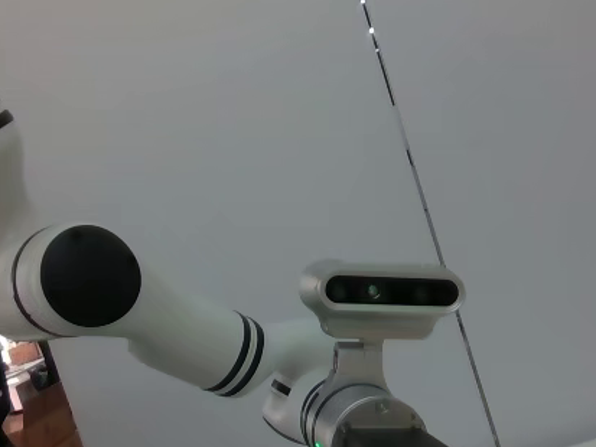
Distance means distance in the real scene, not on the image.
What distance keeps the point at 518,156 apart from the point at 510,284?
130mm

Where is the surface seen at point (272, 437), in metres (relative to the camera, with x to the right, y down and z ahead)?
(-0.027, 0.223, 0.901)

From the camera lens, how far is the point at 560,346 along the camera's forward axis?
2.893 ft

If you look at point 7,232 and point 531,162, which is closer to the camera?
point 7,232

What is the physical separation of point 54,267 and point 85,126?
41.9 centimetres

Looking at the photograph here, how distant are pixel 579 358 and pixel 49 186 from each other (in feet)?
1.853

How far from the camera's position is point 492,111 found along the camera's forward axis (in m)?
0.874

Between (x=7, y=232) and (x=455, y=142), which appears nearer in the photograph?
(x=7, y=232)

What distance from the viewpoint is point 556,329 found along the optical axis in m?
0.881

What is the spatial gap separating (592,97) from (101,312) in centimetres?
56.9

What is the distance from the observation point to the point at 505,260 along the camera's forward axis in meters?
0.881

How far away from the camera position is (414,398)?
35.10 inches

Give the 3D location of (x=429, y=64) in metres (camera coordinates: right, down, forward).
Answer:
(0.131, -0.158, 0.874)

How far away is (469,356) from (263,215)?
257 millimetres

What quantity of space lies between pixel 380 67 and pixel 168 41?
21.1 cm

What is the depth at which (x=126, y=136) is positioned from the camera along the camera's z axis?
0.891 metres

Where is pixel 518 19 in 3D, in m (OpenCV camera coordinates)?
(0.217, -0.200, 0.867)

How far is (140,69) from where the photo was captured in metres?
0.887

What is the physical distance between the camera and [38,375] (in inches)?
179.25

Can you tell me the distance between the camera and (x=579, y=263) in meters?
0.877
